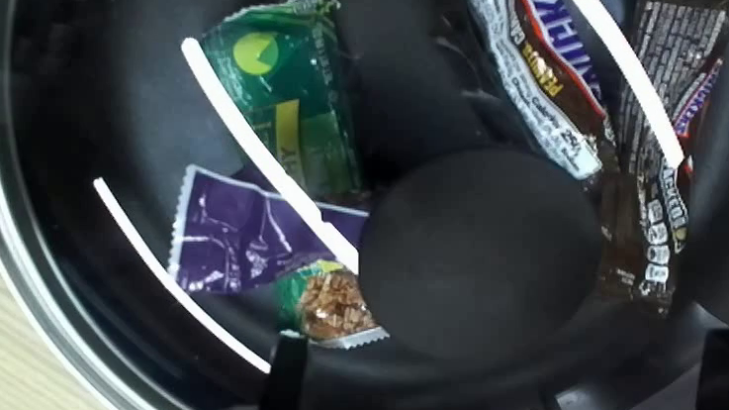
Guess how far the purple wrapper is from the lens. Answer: Approx. 9.0 in.
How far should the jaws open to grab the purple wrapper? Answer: Approx. 2.0 in.
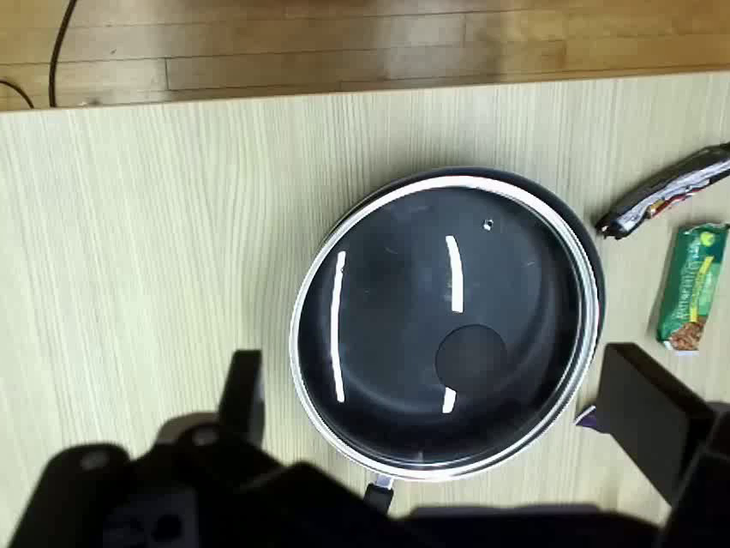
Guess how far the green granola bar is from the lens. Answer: Approx. 23.0 in.
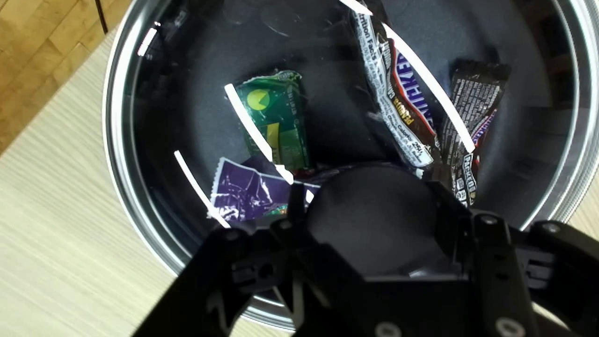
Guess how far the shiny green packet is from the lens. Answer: Approx. 8.7 in.
